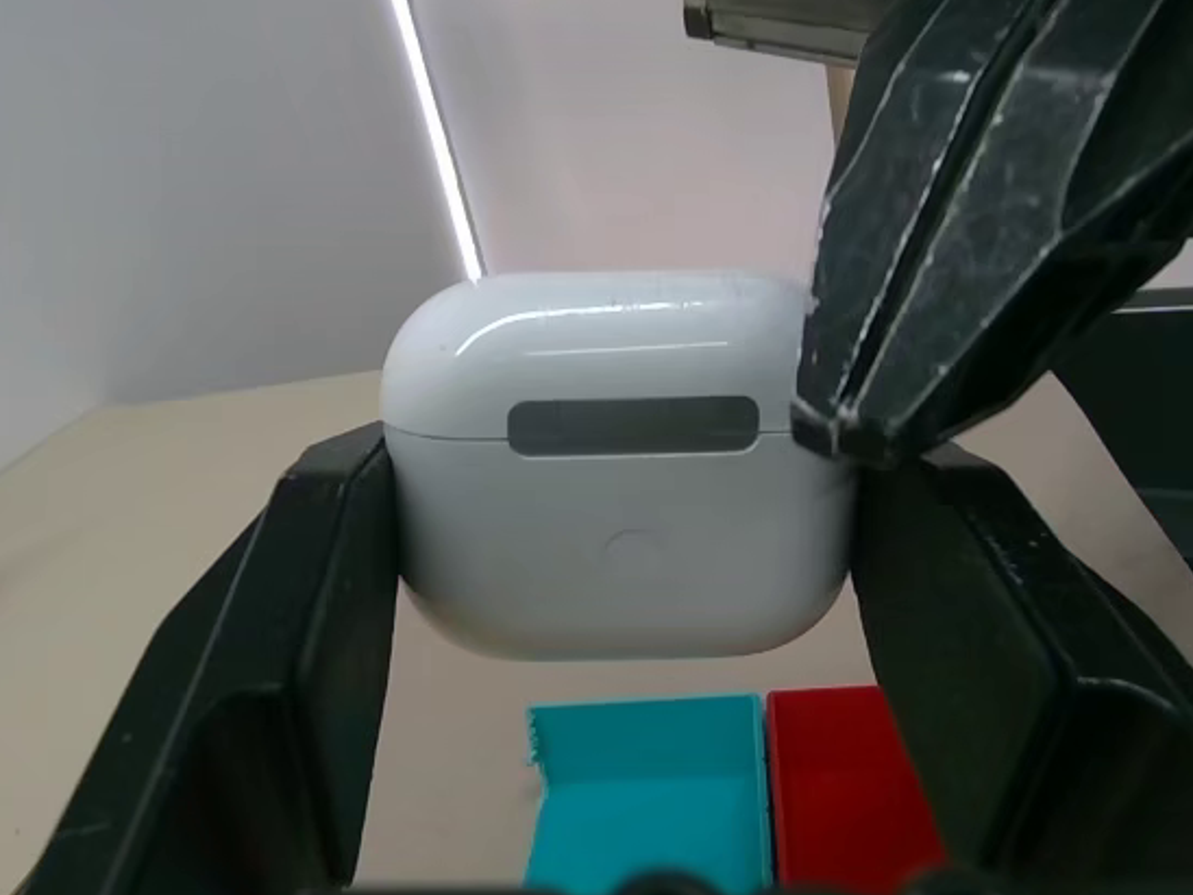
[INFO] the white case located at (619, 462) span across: 4.2cm.
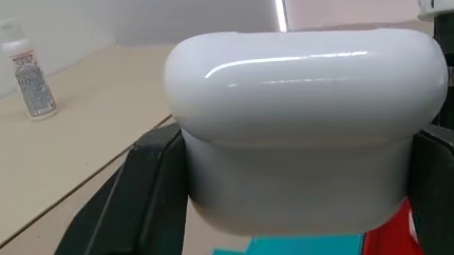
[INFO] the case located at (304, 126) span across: 4.7cm.
